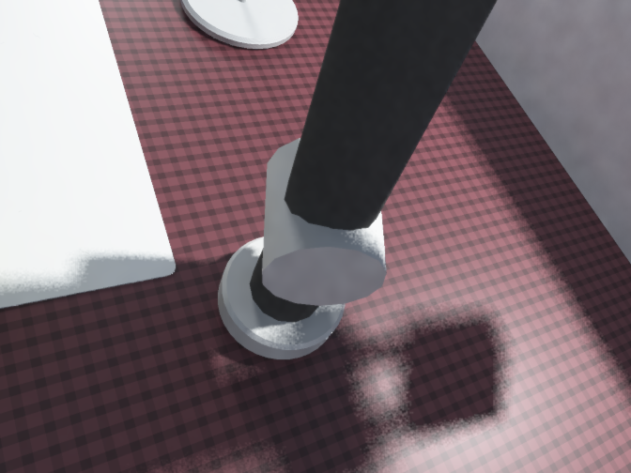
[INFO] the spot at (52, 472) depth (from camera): 45.7 cm.
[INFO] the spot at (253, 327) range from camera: 53.3 cm.
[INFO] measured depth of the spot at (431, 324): 63.4 cm.
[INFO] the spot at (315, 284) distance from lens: 44.5 cm.
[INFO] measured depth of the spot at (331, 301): 47.2 cm.
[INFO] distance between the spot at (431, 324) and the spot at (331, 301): 20.7 cm.
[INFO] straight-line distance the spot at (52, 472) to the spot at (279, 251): 26.0 cm.
